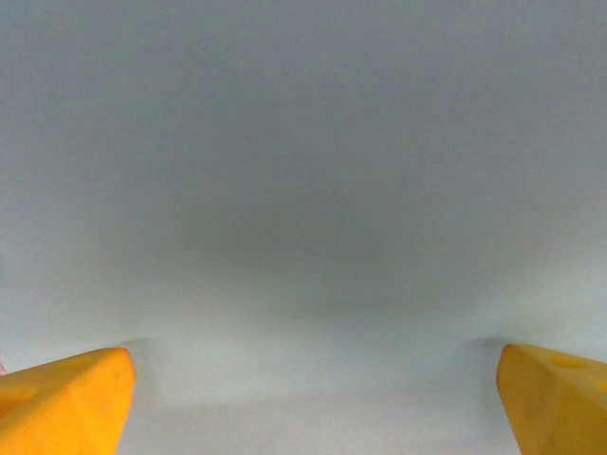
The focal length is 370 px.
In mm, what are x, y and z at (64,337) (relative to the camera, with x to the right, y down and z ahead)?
(-68, 31, 103)

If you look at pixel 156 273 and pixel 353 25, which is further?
pixel 156 273

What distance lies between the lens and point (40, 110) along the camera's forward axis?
80 mm

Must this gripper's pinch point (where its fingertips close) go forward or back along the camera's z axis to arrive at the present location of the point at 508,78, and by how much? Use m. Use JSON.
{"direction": "back", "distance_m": 0.017}

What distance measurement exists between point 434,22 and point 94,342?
11.6cm

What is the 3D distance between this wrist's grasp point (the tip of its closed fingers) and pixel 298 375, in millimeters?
16

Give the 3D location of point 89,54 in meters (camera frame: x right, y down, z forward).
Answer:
(-0.045, -0.036, 0.076)

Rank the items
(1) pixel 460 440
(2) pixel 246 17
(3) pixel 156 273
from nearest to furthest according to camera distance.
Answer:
(2) pixel 246 17 < (3) pixel 156 273 < (1) pixel 460 440

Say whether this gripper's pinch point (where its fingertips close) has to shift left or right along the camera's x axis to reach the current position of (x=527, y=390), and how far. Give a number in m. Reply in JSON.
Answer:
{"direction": "right", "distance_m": 0.048}

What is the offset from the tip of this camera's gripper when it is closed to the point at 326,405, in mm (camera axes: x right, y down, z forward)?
(4, 18, 18)

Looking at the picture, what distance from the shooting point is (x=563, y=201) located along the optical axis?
8.6cm

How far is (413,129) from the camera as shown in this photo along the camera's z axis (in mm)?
80

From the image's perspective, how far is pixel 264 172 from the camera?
0.09 meters

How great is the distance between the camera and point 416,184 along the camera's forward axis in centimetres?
8.5

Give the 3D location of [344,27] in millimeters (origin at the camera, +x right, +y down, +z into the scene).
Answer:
(7, -40, 73)

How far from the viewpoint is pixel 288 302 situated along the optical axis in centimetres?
9.7

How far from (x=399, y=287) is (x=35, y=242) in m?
0.09

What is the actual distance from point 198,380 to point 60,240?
5.3cm

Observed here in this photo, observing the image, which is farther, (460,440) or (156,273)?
(460,440)

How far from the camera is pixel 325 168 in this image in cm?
8.4

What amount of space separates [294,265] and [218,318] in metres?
0.03

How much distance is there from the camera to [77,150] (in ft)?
0.27

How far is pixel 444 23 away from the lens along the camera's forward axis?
7.3 cm

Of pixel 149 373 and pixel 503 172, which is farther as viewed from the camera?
pixel 149 373

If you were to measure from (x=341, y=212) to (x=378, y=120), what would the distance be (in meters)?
0.02

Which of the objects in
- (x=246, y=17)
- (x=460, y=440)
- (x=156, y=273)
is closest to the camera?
(x=246, y=17)

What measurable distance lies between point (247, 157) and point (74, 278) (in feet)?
0.18
